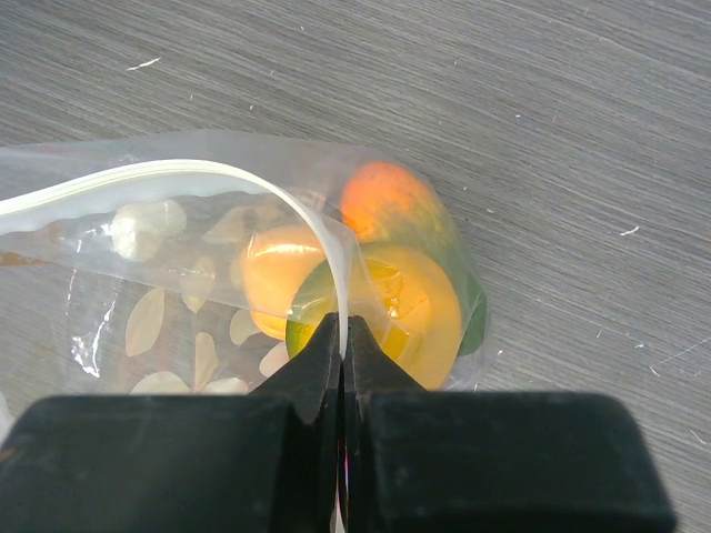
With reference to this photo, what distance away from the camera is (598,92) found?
10.92 inches

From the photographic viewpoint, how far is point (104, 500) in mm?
30

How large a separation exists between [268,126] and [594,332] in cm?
25.2

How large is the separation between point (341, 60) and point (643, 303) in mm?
251

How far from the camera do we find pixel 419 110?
28.6 cm

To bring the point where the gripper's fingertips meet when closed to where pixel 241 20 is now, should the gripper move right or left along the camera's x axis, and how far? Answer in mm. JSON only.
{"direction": "left", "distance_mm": 72}

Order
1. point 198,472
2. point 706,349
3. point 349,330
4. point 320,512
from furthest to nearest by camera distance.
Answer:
1. point 706,349
2. point 349,330
3. point 320,512
4. point 198,472

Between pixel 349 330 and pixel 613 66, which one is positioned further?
pixel 613 66

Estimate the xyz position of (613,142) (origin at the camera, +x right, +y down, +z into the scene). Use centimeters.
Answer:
(16.9, -8.2, 27.6)

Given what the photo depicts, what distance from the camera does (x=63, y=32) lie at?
1.000 ft

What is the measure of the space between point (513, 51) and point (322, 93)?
0.419 ft

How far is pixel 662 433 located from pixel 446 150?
225 millimetres

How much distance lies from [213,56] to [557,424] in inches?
12.86

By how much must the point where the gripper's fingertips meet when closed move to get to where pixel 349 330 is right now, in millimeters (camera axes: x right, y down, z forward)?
(2, -1, -22)

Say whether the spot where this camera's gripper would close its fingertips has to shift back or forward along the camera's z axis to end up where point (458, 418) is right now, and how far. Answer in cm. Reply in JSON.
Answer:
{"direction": "back", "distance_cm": 11.6}

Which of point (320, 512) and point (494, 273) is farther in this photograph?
point (494, 273)

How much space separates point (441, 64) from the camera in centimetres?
28.5

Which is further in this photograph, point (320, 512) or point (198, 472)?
point (320, 512)

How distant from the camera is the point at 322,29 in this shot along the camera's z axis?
0.956 ft

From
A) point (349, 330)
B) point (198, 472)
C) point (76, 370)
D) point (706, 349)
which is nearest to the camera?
point (198, 472)

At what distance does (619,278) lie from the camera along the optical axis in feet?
0.901

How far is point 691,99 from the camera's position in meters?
0.273

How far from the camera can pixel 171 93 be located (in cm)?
29.8

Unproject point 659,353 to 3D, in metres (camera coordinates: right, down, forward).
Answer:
(0.195, 0.052, 0.272)

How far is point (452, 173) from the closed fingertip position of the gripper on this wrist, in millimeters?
171

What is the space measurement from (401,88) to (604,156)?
0.138m

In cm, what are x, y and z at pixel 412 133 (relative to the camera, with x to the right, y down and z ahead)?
(4.1, -9.0, 28.6)
